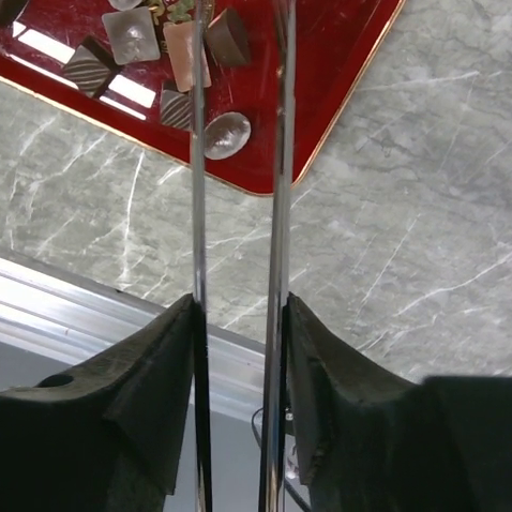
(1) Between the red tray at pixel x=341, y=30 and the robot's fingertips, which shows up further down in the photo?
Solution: the robot's fingertips
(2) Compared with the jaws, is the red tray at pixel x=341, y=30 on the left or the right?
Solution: right
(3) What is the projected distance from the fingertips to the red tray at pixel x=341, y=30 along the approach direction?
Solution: 18.6 cm
